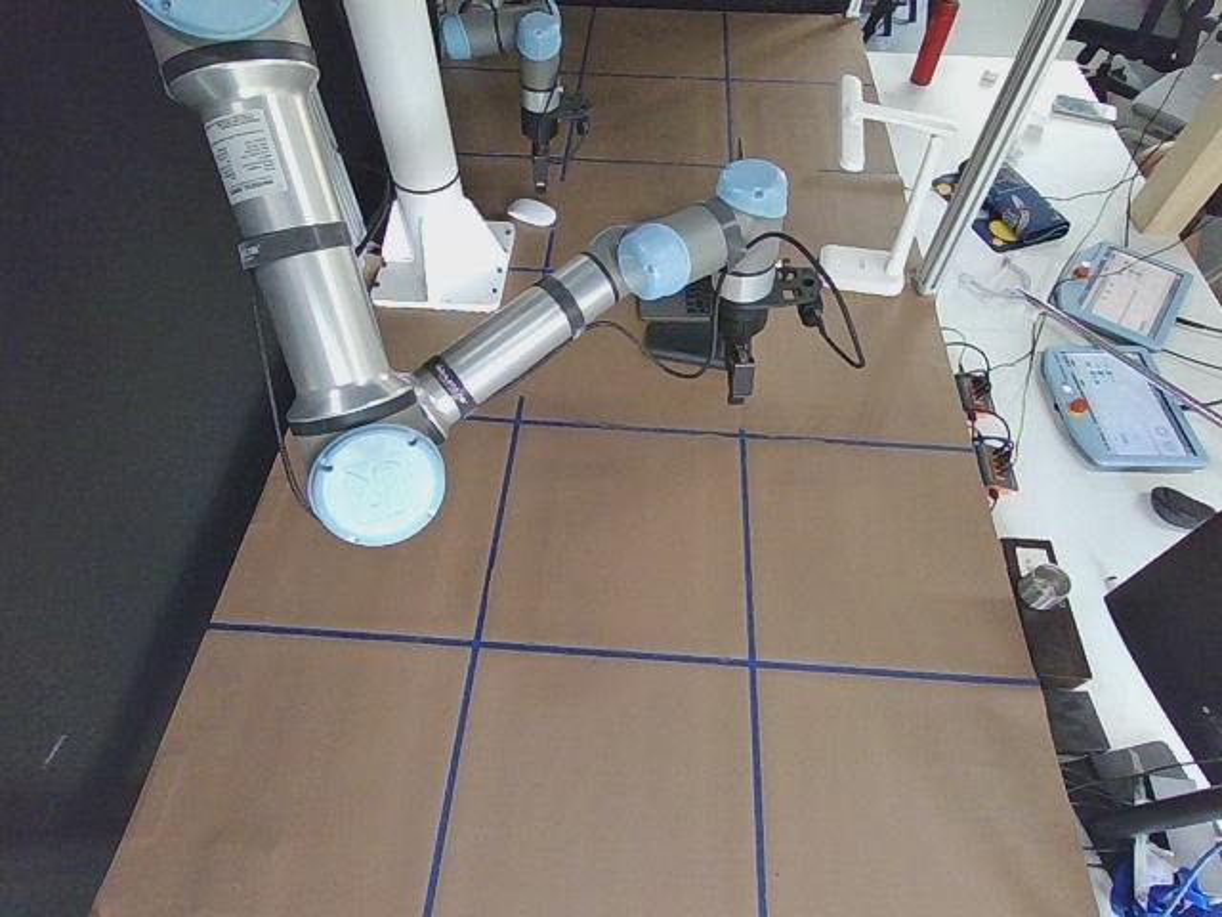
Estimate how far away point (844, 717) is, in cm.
96.4
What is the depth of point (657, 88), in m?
1.896
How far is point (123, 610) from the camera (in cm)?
98.8
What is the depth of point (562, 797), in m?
0.910
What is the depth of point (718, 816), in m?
0.895
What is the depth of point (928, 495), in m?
1.166
